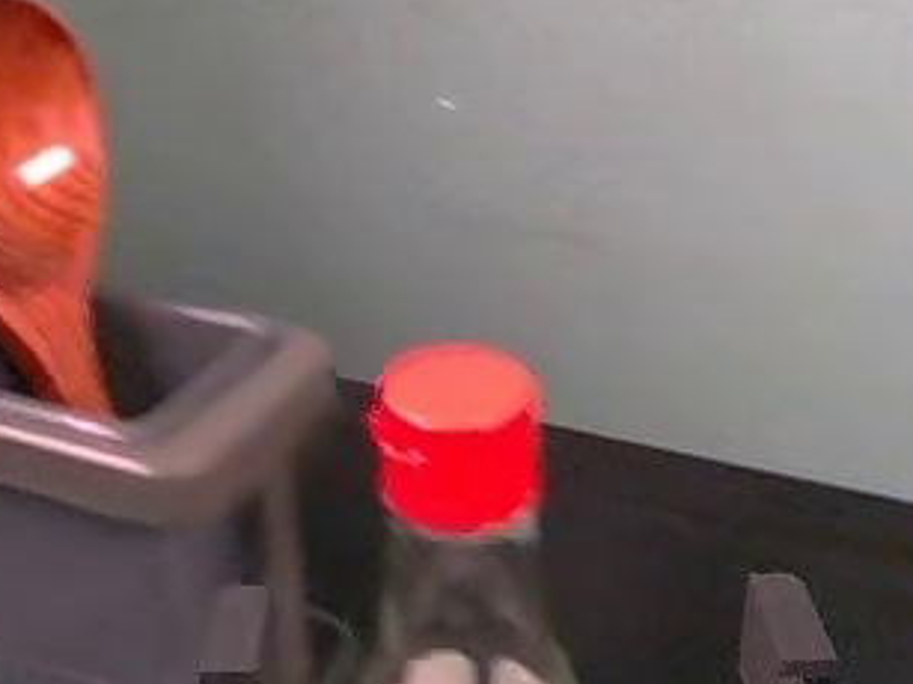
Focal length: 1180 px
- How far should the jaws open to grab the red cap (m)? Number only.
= 0.030
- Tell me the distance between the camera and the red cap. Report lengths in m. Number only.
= 0.207
